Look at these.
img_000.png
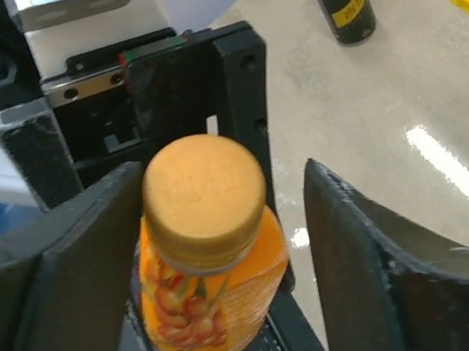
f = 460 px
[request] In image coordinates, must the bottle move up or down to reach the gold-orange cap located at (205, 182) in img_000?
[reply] Up.
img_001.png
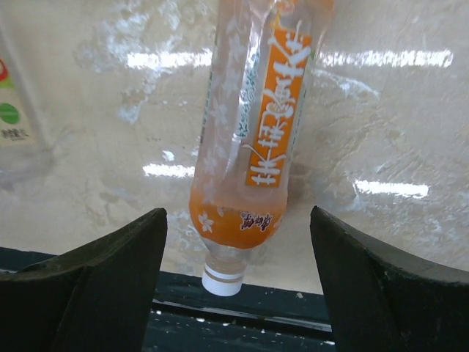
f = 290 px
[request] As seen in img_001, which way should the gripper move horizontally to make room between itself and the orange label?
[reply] Left.
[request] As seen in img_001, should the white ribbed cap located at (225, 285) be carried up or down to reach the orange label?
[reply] Up.
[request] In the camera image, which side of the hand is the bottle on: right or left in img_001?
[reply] Right.
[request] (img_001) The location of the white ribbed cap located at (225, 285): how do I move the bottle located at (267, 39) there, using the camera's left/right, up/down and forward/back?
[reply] 24 mm to the left, 141 mm down, 61 mm forward.
